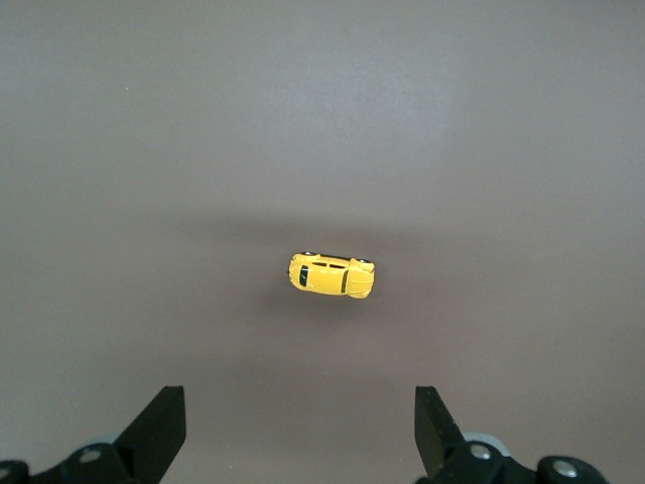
> distance left right from fingers to the car?
That's 19 millimetres to the right.
> If the gripper moves 200 millimetres in the direction it points, is it still short of the car, or not? True or false?
true
> Where is the car vertically relative to where my hand is pointing, in the wrist camera image?
Around 1 millimetre up, I think.
